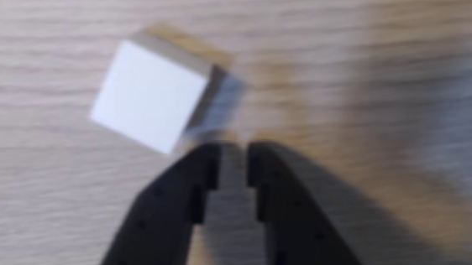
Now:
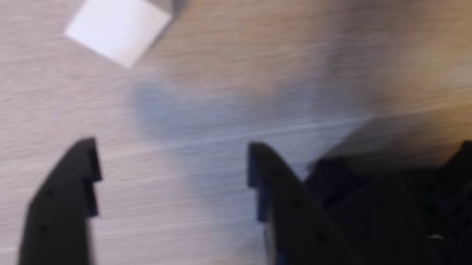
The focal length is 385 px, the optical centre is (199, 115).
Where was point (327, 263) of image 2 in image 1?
on the gripper
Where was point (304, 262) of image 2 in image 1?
on the gripper
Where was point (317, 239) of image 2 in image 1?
on the gripper
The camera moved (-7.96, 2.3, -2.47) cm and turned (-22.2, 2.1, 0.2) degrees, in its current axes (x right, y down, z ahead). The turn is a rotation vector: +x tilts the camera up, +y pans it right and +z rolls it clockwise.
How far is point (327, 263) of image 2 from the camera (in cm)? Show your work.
In image 1: it moves with the camera, so can't triangulate
Estimated depth: about 7.3 cm
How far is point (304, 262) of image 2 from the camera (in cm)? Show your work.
In image 1: it moves with the camera, so can't triangulate
Estimated depth: about 7.4 cm
